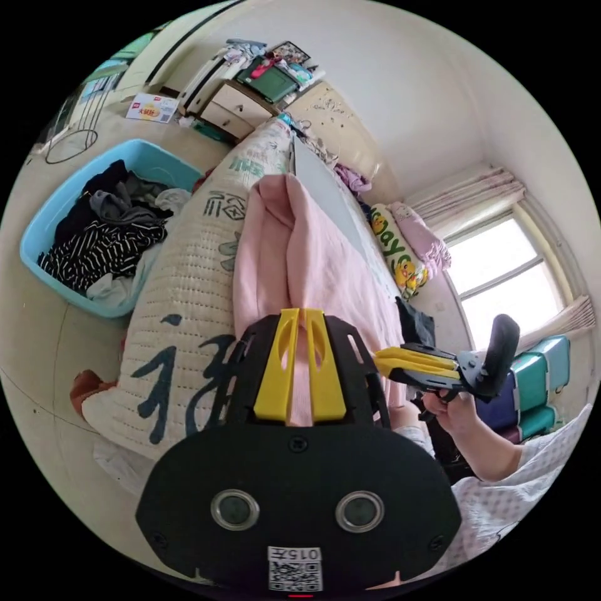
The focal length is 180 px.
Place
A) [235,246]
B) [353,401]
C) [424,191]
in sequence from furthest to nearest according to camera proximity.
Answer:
[424,191] → [235,246] → [353,401]

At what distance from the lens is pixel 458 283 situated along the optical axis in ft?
5.381

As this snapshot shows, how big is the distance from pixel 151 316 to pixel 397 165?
110.94 inches

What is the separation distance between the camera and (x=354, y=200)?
1.574 m

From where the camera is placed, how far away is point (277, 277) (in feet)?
0.678

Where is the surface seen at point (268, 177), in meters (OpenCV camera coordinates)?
(-0.059, -0.220, 0.249)

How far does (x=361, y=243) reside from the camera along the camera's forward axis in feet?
2.619

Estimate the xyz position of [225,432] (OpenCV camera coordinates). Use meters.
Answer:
(-0.026, 0.043, 0.047)

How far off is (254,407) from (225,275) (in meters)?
0.147

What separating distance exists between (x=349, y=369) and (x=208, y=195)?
0.320 metres

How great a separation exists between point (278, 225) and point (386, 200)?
8.869 feet

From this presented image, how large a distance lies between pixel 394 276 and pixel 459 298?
3.046ft

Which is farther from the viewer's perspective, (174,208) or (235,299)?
(174,208)

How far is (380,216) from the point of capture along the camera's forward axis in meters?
1.626

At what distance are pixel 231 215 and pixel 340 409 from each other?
0.261m

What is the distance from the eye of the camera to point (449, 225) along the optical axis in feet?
5.096

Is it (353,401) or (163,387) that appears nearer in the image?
(353,401)

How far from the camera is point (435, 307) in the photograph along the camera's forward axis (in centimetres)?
162.1

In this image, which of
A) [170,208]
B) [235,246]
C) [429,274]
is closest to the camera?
[235,246]

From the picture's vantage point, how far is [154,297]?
0.434 ft

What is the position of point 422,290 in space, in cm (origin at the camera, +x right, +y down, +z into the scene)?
(137.7, -19.2, 176.1)

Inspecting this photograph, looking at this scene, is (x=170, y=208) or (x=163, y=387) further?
(x=170, y=208)

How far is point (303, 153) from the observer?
0.764m
